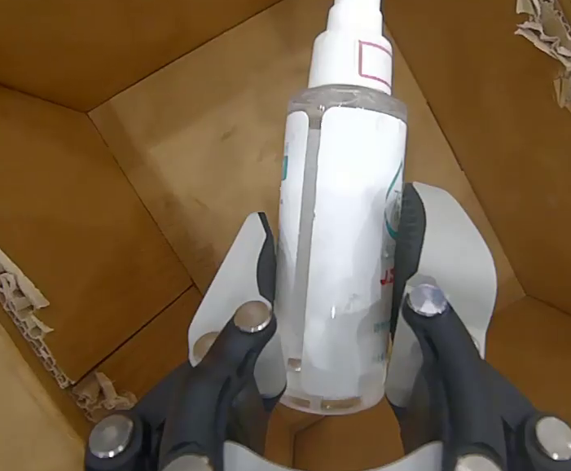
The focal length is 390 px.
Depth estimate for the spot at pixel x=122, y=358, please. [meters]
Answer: Roughly 0.194 m
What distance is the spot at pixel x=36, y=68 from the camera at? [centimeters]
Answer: Roughly 21.6 cm
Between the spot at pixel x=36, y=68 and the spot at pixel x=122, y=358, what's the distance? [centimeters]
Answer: Roughly 15.4 cm
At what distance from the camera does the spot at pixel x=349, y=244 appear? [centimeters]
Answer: Roughly 10.0 cm
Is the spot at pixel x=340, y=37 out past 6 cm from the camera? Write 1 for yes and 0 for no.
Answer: 1
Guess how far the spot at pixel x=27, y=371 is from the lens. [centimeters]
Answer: Roughly 15.2 cm
